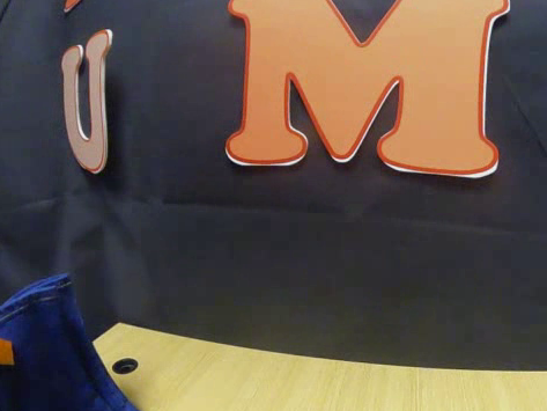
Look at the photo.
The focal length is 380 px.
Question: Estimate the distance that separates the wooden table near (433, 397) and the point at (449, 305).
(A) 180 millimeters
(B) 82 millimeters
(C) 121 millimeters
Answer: (A)

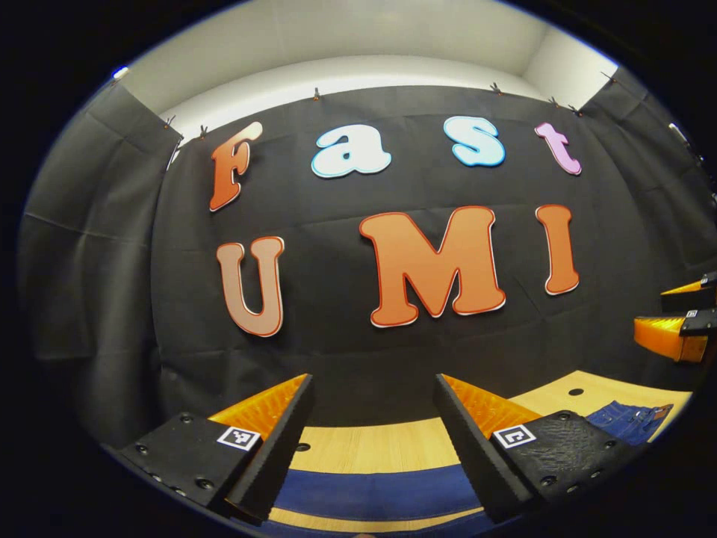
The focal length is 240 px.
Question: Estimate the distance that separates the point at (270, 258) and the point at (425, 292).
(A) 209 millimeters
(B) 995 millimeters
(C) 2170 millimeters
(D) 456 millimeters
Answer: (D)

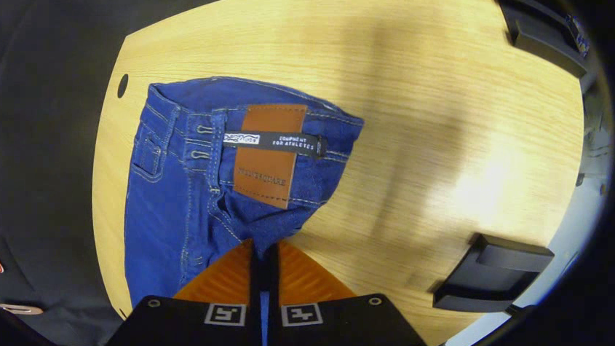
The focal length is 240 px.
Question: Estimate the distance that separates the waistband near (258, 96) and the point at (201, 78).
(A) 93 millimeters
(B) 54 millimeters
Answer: (A)

